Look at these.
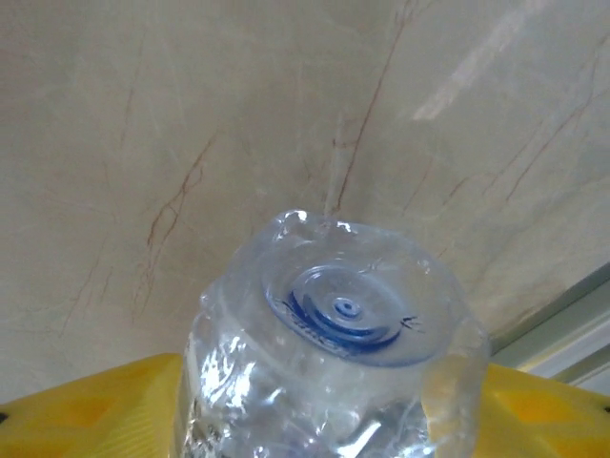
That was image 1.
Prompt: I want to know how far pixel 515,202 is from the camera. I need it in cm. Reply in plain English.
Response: About 8.4 centimetres.

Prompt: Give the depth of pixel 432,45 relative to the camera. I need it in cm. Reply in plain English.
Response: It's about 6.8 centimetres away.

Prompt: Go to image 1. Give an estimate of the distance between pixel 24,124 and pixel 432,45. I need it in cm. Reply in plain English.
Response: Around 8.1 centimetres.

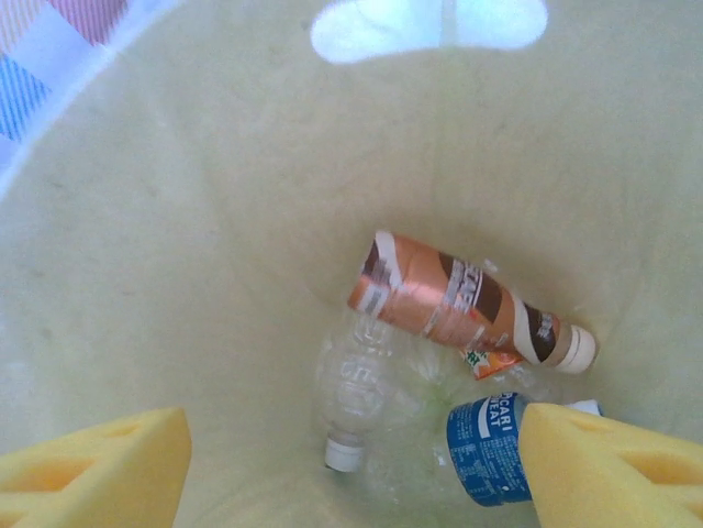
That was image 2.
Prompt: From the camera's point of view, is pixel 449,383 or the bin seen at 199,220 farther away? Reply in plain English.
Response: Pixel 449,383 sits farther back.

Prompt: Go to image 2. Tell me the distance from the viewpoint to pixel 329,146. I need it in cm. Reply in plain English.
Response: 21.6 centimetres or so.

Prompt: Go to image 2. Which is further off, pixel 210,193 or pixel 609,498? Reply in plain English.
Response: It's pixel 210,193.

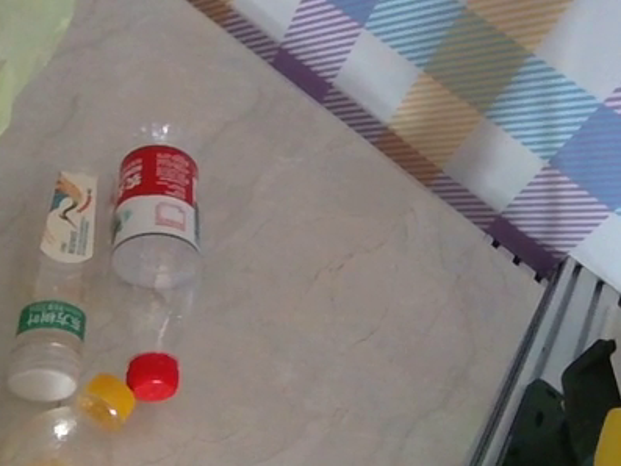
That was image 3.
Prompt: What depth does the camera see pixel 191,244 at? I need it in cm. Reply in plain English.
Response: 42.7 centimetres.

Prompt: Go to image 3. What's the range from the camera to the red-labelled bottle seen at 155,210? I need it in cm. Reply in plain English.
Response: Estimated at 42.8 centimetres.

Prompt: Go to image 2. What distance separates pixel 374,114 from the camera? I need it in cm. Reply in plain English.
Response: Around 20.5 centimetres.

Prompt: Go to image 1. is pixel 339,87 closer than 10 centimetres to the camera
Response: Yes

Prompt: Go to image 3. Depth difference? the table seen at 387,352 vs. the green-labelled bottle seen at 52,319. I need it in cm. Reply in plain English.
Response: Something like 16.0 centimetres.

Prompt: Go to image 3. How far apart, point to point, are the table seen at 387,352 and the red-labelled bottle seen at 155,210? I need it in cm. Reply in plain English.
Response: Roughly 22.6 centimetres.

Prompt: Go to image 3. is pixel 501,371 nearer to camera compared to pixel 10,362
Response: No

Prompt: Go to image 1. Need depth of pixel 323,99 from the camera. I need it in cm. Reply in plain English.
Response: Looks like 7.3 centimetres.

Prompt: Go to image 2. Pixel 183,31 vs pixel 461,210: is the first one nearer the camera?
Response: Yes

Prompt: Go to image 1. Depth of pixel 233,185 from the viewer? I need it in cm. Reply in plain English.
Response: 8.2 centimetres, roughly.

